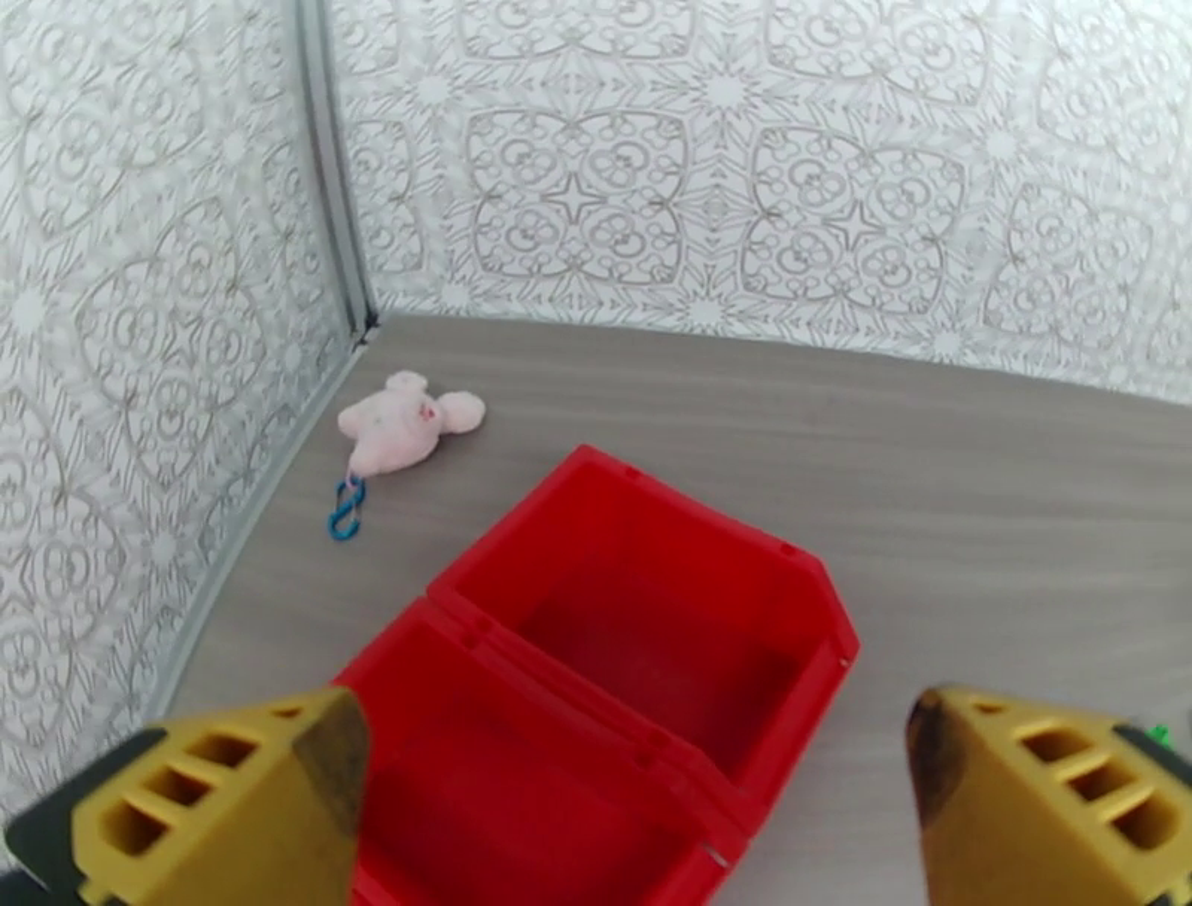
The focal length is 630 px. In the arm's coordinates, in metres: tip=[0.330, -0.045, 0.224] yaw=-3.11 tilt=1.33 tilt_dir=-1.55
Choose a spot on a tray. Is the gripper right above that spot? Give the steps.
Tray: pixel (701, 514)
Where the gripper would land: (611, 886)
Offset right in the picture ≈ 0.042 m
Offset up in the picture ≈ 0.168 m
Picture right, in the arm's axes = (cos(yaw), sin(yaw)) = (cos(-3.11), sin(-3.11)) = (-1.000, -0.032)
Picture up, in the arm's axes = (-sin(yaw), cos(yaw)) = (0.032, -1.000)
Move = offset right · picture right + offset up · picture up = 0.042 · (-1.000, -0.032) + 0.168 · (0.032, -1.000) = (-0.037, -0.169) m
Goal = tip + move = (0.330, -0.045) + (-0.037, -0.169) = (0.293, -0.214) m
Distance to move = √((-0.037)² + (-0.169)²) = 0.173 m
Lined up (within 0.02 m)? 0.173 ≥ 0.02, so no
